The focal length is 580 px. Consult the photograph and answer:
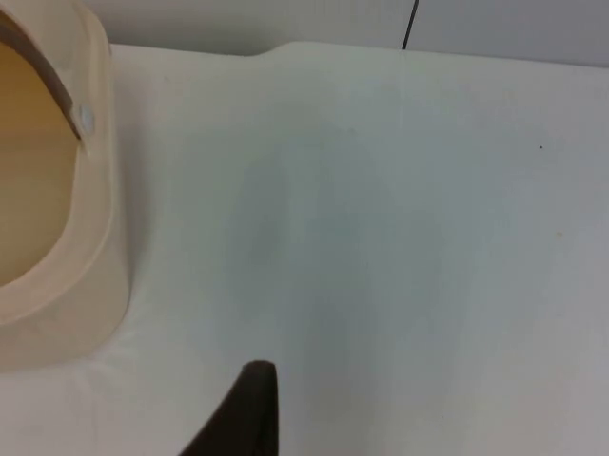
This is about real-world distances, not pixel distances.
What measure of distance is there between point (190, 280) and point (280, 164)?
0.136m

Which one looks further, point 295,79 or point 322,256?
point 295,79

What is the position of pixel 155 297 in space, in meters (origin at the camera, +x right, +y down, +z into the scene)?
(-0.116, 0.042, 0.457)

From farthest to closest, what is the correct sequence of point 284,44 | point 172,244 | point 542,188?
point 284,44, point 542,188, point 172,244

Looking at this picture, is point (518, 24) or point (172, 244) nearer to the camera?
point (172, 244)

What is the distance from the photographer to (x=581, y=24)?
55.4cm

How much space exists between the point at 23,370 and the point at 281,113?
31.0 cm

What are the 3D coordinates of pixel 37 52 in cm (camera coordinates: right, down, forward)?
(-13.5, -9.8, 29.8)

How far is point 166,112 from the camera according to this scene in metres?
0.544

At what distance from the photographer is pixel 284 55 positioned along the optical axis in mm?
587

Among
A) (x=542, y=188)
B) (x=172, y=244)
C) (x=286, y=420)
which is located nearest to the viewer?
(x=286, y=420)

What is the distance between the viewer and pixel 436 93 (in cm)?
57.4

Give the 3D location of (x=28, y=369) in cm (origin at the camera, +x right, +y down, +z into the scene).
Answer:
(-20.0, 9.1, 42.5)

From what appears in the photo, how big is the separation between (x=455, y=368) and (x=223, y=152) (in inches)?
10.72

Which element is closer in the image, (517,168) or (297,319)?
(297,319)

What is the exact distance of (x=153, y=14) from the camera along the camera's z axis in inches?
22.89

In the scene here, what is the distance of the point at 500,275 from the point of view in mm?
484

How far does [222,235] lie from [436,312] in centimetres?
18.7

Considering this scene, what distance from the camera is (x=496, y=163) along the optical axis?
21.17 inches

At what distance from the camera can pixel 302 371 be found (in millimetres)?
436

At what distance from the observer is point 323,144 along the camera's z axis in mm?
537

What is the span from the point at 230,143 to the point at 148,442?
0.869 feet

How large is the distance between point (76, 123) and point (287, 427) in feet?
0.815
